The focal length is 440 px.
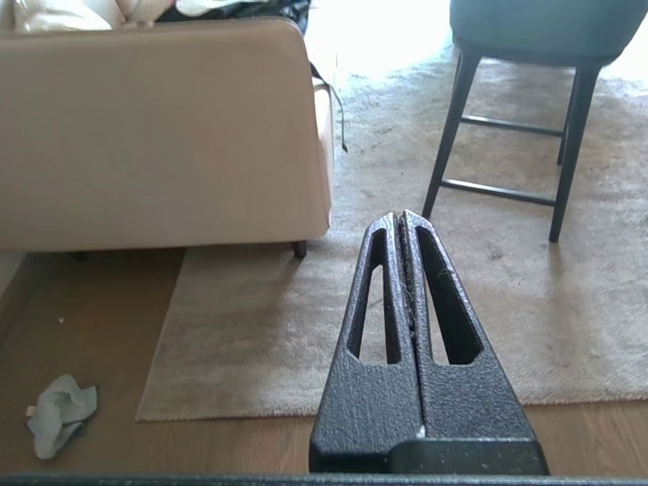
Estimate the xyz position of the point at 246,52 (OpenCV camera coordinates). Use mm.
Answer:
(-128, -318, 741)

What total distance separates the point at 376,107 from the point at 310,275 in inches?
32.74

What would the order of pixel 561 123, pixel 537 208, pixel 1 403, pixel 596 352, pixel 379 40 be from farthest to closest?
1. pixel 379 40
2. pixel 561 123
3. pixel 537 208
4. pixel 1 403
5. pixel 596 352

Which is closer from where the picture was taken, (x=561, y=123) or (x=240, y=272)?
(x=240, y=272)

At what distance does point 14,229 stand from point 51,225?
0.302ft

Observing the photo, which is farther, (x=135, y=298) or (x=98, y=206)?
(x=135, y=298)

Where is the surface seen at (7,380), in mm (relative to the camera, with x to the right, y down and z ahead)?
(-746, 326, 1098)

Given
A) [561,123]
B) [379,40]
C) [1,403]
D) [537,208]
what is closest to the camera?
[1,403]

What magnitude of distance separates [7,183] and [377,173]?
38.19 inches

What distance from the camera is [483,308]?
1.063 metres

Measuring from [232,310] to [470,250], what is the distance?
2.182ft

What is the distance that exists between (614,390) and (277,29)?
1002 mm

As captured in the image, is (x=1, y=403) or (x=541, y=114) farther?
(x=541, y=114)

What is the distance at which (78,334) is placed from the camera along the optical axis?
1.161 metres

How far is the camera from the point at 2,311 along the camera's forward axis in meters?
1.171

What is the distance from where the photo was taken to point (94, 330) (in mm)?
1164

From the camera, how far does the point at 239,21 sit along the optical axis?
2.374 feet

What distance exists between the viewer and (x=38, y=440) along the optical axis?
94.8 cm

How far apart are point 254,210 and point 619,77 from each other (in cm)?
165.4

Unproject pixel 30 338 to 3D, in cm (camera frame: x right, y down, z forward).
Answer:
(-74.2, 24.3, 117.0)

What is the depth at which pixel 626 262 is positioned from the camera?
3.632 ft

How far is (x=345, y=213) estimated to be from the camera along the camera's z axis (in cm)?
133.3

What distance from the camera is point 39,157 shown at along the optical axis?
36.40 inches
